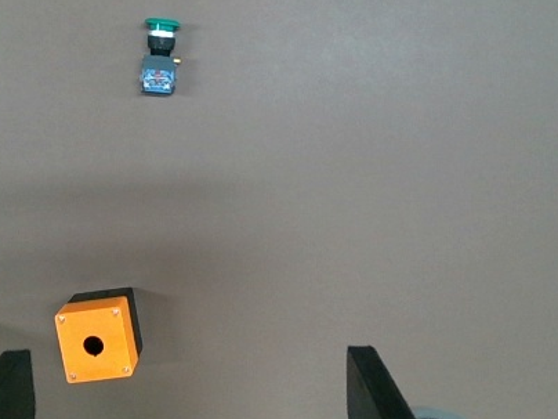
Query: what depth is the spot at pixel column 307, row 299 at
Round it.
Result: roughly 63 centimetres
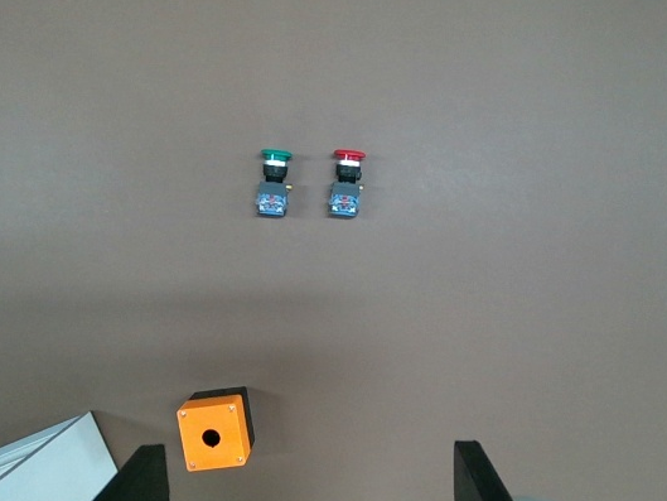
Query: what depth is the spot at pixel column 14, row 289 at
Round it.
Result: roughly 64 centimetres
